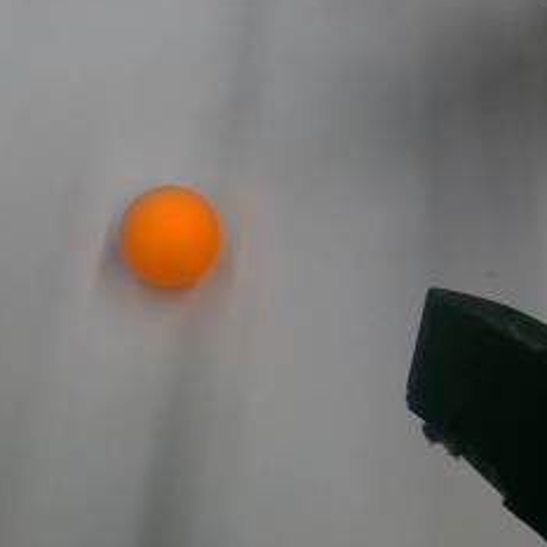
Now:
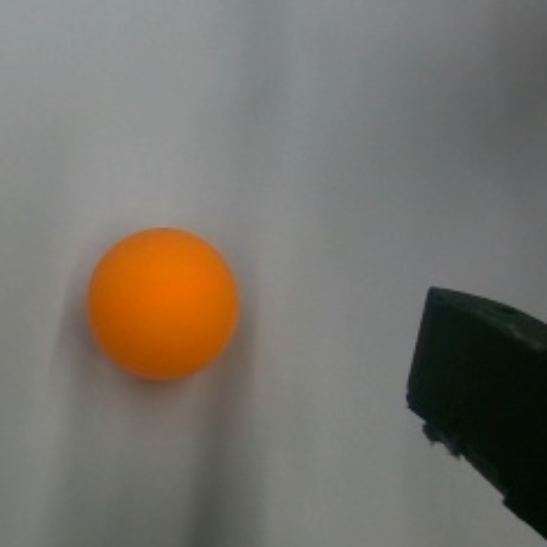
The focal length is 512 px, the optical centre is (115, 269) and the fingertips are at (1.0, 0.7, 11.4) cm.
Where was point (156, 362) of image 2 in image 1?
[162, 276]
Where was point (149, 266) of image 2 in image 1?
[158, 209]
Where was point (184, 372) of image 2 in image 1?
[181, 280]
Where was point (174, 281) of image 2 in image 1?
[175, 223]
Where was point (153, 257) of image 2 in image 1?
[161, 203]
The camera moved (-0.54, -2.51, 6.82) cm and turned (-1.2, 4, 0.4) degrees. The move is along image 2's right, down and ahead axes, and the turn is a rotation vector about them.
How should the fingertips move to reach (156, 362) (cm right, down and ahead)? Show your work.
Same point in image 1: (162, 276)
Lens distortion: small
Corrected for the turn = (162, 276) rotated by (1.2, -4, -0.4) degrees = (126, 265)
Disparity in y = 265 - 362 = -97 px
Pixels from centre = 265 - 269 = -4 px
Depth = (focal length × move down - pixels from centre × move ahead) / disparity = (512 × (-2.51) - (-4) × 6.82) / (-97) = (-1285.12 - (-27.28)) / (-97) = -1257.84 / (-97) = 13.0 cm
Right of the camera = (x - centre x) × depth / focal length = (156 - 115) × 13.0 / 512 = 1.0 cm
Down from the camera = (y - centre y) × depth / focal length = (362 - 269) × 13.0 / 512 = 2.4 cm
Offset = (right, down, depth) - fingertips = (1.0, 2.4, 13.0) - (1.0, 0.7, 11.4) = (0.0, 1.7, 1.6) cm
Between the fingers? no
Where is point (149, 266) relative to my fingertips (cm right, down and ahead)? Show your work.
Same point in image 1: (158, 209)
Lens distortion: small
Corrected for the turn = (158, 209) rotated by (1.2, -4, -0.4) degrees = (122, 198)
Disparity in y = 198 - 266 = -68 px
Pixels from centre = 198 - 269 = -71 px
Depth = (focal length × move down - pixels from centre × move ahead) / disparity = (512 × (-2.51) - (-71) × 6.82) / (-68) = (-1285.12 - (-484.22)) / (-68) = -800.9 / (-68) = 11.8 cm
Right of the camera = (x - centre x) × depth / focal length = (149 - 115) × 11.8 / 512 = 0.8 cm
Down from the camera = (y - centre y) × depth / focal length = (266 - 269) × 11.8 / 512 = -0.1 cm
Offset = (right, down, depth) - fingertips = (0.8, -0.1, 11.8) - (1.0, 0.7, 11.4) = (-0.2, -0.8, 0.4) cm
Between the fingers? maybe
